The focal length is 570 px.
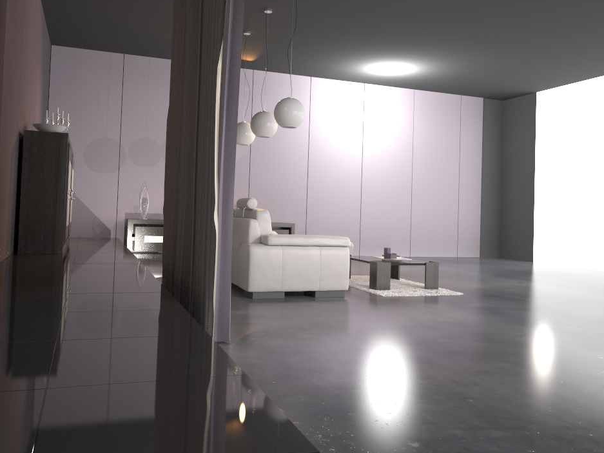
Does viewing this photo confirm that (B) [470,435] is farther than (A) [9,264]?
No

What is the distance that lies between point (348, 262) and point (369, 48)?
378 cm

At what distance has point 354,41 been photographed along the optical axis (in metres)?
7.38

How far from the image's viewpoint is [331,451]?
72.3 inches

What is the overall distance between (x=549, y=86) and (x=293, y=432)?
32.2 ft

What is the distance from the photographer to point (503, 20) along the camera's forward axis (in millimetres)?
6391

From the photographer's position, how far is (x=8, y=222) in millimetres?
4564

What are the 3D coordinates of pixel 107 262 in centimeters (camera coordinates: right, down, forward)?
(-151, 28, 446)

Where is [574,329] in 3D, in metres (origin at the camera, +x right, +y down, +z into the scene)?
(1.87, 0.71, 4.00)

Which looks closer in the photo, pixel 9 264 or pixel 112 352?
pixel 112 352

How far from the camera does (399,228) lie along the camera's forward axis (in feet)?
33.2

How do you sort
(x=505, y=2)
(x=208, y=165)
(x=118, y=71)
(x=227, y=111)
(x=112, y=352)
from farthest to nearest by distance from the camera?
(x=118, y=71), (x=505, y=2), (x=227, y=111), (x=208, y=165), (x=112, y=352)

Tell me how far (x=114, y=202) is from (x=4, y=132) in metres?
4.40

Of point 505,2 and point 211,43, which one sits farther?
point 505,2

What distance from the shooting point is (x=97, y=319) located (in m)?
2.24

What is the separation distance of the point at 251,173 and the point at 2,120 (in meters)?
5.32

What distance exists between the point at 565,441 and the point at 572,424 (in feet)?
0.63

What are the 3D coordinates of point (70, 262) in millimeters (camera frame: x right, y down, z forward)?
(-1742, 273, 4313)

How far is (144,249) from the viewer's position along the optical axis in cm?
817

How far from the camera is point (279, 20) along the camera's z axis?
21.8 ft

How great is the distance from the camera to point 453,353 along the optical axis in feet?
10.4

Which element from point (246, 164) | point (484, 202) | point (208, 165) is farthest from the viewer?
point (484, 202)

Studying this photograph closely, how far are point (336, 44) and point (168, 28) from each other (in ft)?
7.22
